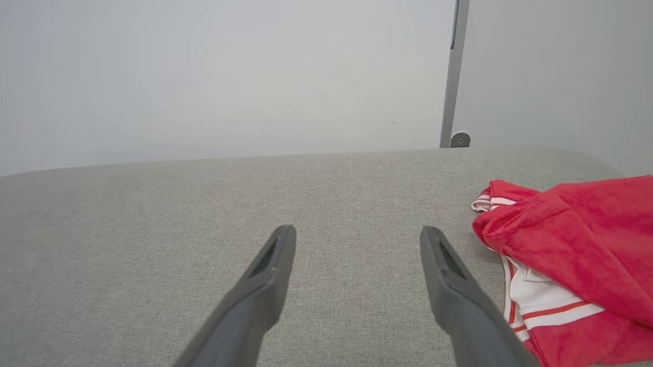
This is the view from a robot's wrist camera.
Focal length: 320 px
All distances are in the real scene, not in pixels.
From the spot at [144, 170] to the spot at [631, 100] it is 0.934 meters.
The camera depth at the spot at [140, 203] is 0.430 meters.
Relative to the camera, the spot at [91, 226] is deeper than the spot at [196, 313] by 0.123 meters.
